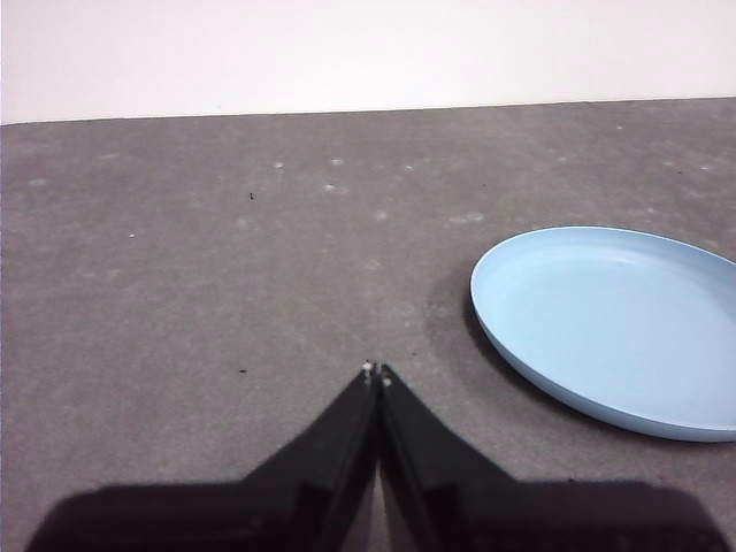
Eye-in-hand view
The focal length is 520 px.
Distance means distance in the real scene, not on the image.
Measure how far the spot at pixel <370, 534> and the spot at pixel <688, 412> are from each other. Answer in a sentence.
The Euclidean distance from the spot at pixel <370, 534> to the spot at pixel <688, 412> measures 17.8 cm.
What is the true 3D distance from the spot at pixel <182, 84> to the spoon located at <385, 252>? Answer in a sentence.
I can't find the spoon in this picture.
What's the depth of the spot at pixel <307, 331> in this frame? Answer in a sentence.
Relative to the camera, the spot at pixel <307, 331> sits at a depth of 33.0 cm.
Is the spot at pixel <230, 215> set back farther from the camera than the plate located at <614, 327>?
yes
